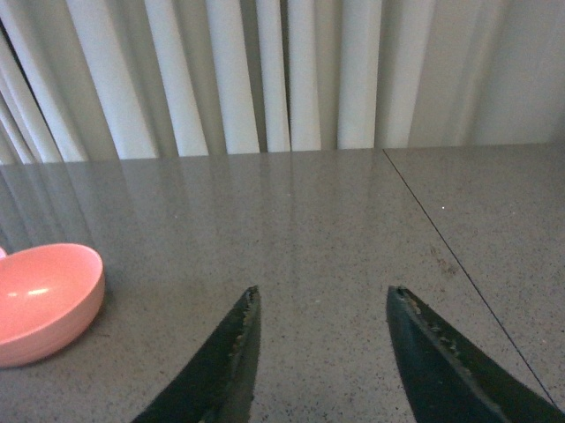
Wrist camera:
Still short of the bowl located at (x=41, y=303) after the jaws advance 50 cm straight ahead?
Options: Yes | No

No

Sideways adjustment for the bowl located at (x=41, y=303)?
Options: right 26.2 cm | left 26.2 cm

left 26.2 cm

